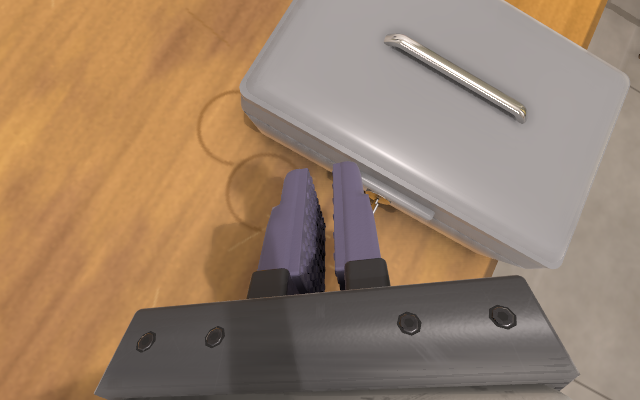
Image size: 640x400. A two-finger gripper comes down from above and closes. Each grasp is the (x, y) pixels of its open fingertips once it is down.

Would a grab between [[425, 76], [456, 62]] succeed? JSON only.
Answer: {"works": false, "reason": "slips"}

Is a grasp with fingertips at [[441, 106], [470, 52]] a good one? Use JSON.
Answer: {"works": true}

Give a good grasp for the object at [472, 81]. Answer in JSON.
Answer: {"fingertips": [[447, 97], [465, 60]]}

